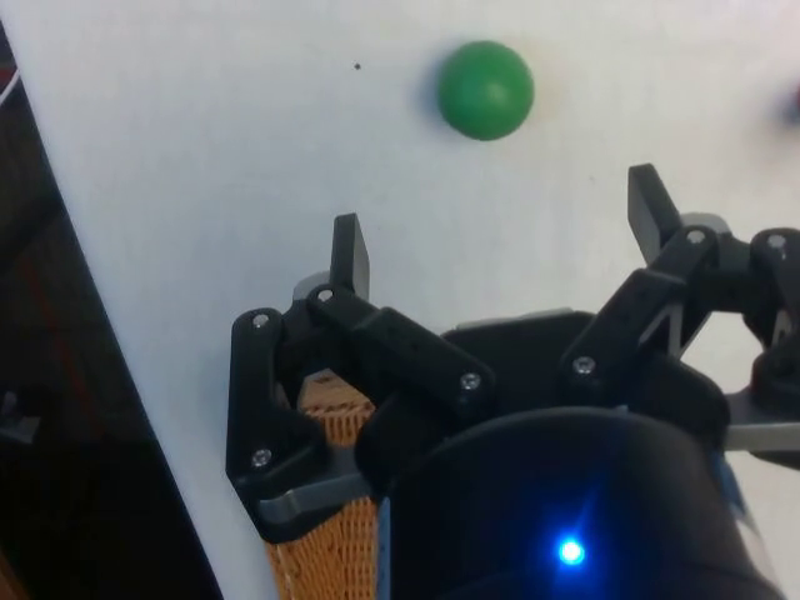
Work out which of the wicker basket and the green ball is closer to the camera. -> That's the green ball.
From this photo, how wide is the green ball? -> About 4.2 centimeters, judging by the image.
